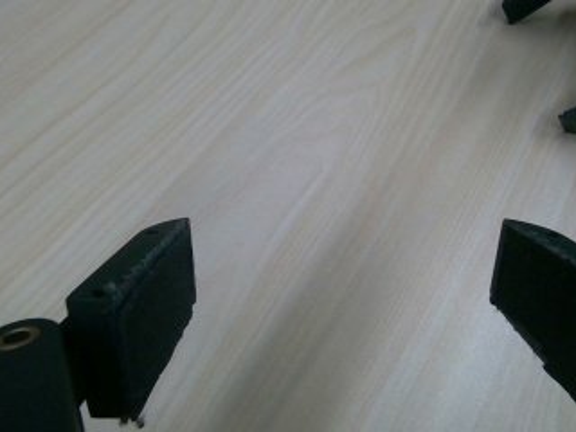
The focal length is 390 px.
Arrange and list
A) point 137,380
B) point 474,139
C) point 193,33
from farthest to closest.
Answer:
point 193,33 > point 474,139 > point 137,380

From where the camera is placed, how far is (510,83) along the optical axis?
0.244 metres

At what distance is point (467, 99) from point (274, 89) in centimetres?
12.0

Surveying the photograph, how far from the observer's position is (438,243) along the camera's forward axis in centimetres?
20.0

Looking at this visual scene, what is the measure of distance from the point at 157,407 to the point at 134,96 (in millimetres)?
170

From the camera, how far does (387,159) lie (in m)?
0.220

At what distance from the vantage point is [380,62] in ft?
0.818

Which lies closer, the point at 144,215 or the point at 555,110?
the point at 144,215

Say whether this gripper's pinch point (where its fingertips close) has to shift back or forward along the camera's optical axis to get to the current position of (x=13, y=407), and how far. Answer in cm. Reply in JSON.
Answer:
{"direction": "back", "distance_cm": 6.2}

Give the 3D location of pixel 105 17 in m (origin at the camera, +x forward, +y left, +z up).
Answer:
(0.261, 0.119, 0.130)

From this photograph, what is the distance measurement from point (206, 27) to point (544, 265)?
0.249m

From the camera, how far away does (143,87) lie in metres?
0.238

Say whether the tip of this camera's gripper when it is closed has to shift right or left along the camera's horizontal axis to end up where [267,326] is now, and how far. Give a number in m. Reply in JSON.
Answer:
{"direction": "left", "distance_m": 0.025}

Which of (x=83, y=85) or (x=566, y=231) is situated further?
(x=83, y=85)

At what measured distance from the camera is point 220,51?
0.250 metres

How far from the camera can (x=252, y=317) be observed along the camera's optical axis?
18.5 centimetres

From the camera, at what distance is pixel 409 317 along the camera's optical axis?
7.28 inches

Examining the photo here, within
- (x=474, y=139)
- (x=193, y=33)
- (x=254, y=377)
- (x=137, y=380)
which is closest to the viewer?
(x=137, y=380)

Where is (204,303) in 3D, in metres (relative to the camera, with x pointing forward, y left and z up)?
(0.187, 0.039, -0.041)

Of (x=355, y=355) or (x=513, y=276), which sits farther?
(x=355, y=355)

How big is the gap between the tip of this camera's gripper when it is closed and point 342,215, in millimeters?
94

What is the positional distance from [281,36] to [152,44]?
82 mm

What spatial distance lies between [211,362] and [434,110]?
18.9cm

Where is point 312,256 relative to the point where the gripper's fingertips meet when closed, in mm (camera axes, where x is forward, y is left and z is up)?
(84, 4, -13)

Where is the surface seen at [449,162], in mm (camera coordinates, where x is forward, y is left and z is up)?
(220, -93, 31)

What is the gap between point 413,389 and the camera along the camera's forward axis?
17.3 cm

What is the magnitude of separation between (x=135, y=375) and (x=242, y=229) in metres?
0.134
